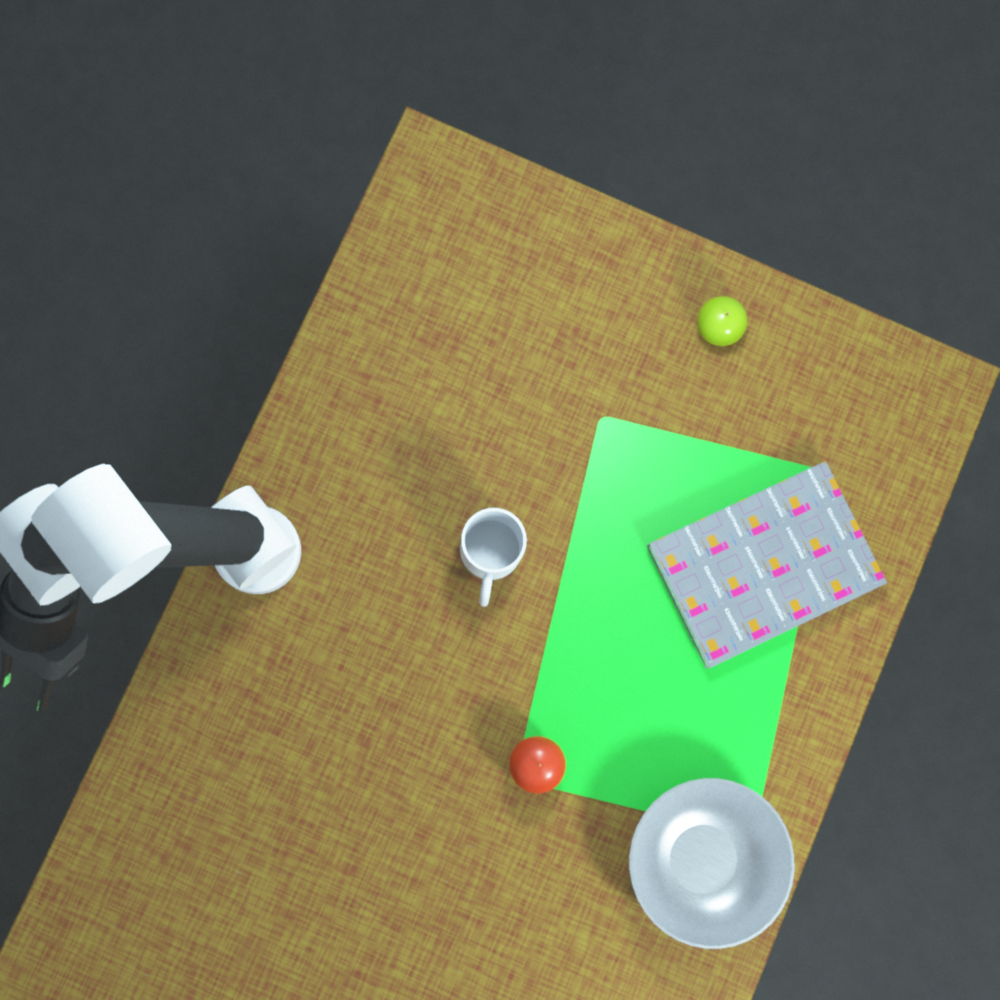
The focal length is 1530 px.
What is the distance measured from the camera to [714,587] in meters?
1.818

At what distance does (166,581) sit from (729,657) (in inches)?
49.68

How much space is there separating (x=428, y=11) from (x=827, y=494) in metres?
1.511

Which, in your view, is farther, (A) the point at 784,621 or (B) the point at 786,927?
(B) the point at 786,927

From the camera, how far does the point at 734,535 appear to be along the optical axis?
1.829m

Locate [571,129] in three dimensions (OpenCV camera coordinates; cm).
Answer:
(13.5, -70.0, 289.3)

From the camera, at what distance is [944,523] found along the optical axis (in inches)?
110.74

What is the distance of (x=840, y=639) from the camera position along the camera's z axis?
1843mm

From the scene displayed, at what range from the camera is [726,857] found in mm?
1791

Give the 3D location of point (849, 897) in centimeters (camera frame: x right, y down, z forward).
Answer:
(61.7, 70.1, 270.0)

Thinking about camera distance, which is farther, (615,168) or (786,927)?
(615,168)

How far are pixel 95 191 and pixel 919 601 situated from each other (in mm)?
1690

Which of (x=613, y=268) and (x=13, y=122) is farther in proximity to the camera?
(x=13, y=122)

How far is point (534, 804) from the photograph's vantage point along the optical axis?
1.795 metres

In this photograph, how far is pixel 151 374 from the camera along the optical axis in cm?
278.0

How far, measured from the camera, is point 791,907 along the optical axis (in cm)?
269.3

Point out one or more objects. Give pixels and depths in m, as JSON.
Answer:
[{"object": "book", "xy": [766, 564], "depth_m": 1.826}]

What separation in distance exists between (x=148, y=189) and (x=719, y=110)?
1085 mm
